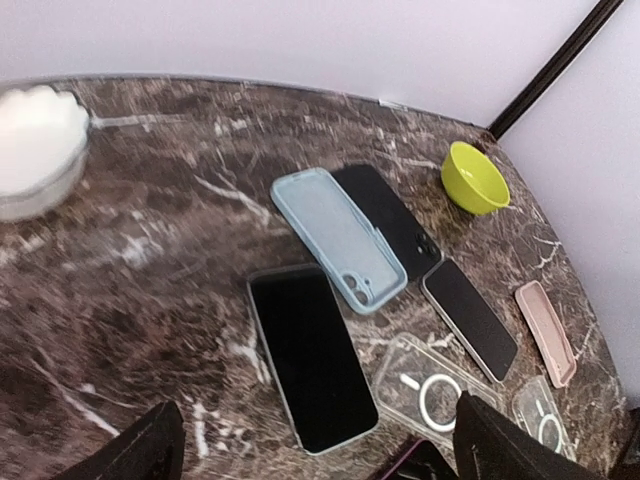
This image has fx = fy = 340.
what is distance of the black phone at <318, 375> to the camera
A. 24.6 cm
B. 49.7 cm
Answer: A. 24.6 cm
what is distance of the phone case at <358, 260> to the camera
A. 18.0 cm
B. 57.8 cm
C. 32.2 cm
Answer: C. 32.2 cm
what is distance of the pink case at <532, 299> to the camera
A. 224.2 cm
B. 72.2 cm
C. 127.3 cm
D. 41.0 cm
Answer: D. 41.0 cm
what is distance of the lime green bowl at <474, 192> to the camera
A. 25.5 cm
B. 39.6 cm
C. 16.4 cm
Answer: B. 39.6 cm
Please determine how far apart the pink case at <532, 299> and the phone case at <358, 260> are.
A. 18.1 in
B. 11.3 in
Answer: B. 11.3 in
